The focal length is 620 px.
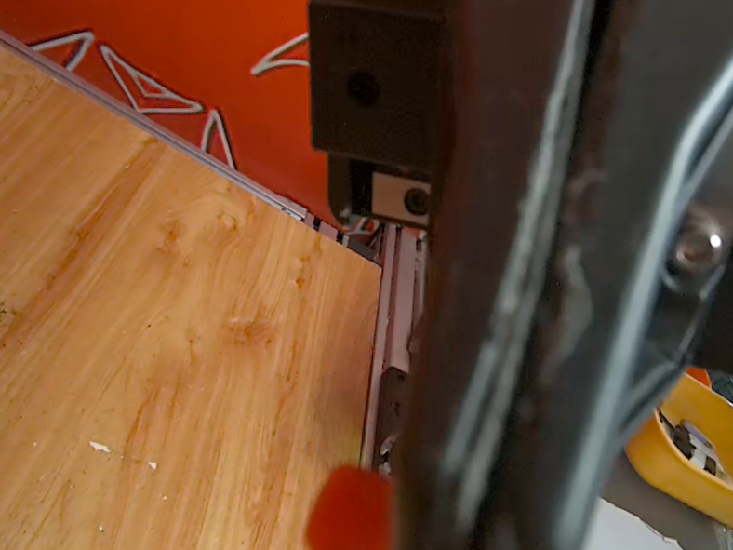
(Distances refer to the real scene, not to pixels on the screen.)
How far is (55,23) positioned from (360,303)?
39.7 cm

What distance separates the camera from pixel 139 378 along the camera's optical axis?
0.45 meters

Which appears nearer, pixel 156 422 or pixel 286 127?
pixel 156 422

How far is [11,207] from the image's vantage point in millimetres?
480

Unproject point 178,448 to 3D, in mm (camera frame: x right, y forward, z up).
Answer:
(-122, 437, -107)

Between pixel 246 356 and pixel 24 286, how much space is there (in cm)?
16.0

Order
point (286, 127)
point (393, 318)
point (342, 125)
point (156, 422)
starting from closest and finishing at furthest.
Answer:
point (342, 125), point (156, 422), point (393, 318), point (286, 127)

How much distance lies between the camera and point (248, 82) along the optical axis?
661 millimetres

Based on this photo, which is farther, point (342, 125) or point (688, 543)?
point (688, 543)

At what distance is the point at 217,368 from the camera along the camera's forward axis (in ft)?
1.62

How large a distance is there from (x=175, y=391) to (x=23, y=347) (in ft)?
0.32

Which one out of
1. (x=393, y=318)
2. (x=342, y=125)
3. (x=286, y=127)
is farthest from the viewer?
(x=286, y=127)

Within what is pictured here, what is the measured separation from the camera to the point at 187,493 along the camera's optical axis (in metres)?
0.42

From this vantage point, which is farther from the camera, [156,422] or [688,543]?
[688,543]

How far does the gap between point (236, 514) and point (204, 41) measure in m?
0.43

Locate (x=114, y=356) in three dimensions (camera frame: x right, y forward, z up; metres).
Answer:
(-0.170, 0.454, -0.051)

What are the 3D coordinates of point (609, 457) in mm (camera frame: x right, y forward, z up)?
(28, 70, -19)

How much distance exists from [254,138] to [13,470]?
41.1cm

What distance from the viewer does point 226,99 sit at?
0.68 meters

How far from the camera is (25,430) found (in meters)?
0.39

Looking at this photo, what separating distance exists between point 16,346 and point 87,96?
274 millimetres

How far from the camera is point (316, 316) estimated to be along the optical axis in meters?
0.59

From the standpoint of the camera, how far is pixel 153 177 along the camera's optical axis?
1.905ft
